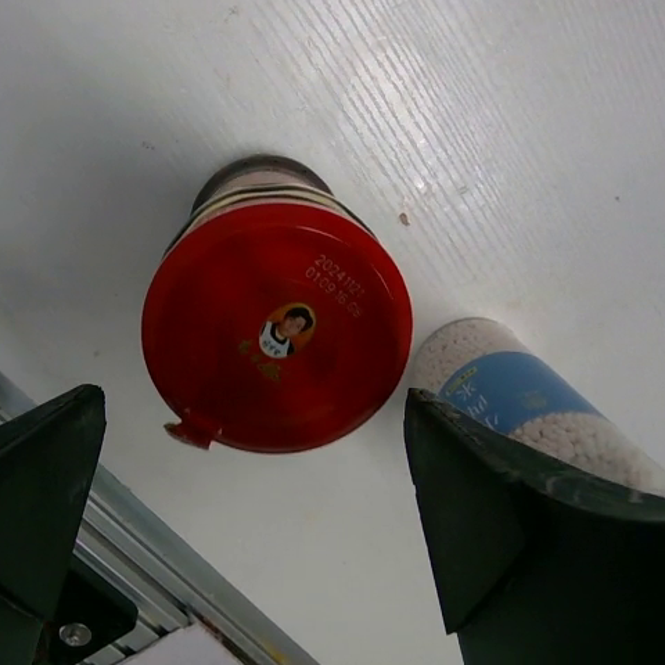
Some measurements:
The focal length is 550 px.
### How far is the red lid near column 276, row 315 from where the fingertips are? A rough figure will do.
The gap is 0.03 metres.

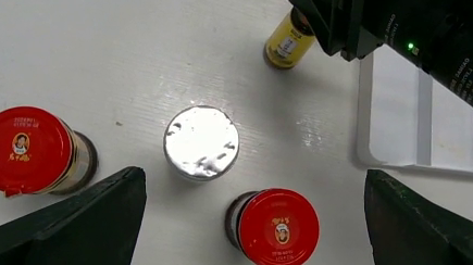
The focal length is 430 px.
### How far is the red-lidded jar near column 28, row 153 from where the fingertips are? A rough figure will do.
The gap is 0.24 metres.

